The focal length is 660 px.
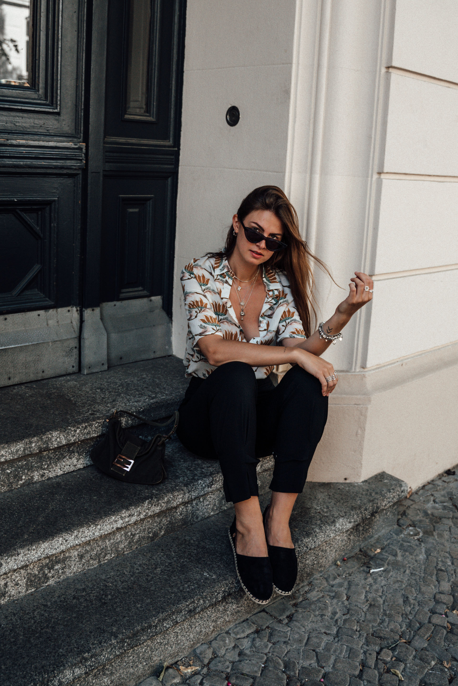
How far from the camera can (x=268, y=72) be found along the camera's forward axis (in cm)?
317

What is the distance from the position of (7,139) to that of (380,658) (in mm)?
2737

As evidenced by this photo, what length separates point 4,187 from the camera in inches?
122

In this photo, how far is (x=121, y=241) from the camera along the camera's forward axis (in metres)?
3.62

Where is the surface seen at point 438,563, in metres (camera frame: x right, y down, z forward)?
(1.01, 1.07, 3.17)

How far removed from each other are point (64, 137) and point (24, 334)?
999 mm

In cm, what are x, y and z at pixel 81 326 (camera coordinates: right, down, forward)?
(-79, -9, 351)

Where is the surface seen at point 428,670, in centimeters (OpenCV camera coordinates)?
(75, 124, 249)

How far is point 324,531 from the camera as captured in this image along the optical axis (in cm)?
303

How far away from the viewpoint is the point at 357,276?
8.91 ft

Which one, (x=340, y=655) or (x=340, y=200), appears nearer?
(x=340, y=655)

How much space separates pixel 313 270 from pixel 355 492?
1.17 meters

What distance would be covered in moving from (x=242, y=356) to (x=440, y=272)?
64.8 inches

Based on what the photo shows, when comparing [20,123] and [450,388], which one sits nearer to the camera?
[20,123]

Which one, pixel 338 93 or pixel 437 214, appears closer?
pixel 338 93

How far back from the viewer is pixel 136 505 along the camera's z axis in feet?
8.91

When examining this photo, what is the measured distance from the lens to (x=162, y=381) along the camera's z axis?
139 inches

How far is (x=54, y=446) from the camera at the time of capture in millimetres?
2857

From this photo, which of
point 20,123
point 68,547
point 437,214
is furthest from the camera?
point 437,214

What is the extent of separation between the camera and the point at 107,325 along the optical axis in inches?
143

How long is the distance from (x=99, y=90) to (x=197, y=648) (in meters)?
2.60

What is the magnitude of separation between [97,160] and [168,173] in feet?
1.59

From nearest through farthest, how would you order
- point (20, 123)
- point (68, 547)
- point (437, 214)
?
point (68, 547) < point (20, 123) < point (437, 214)
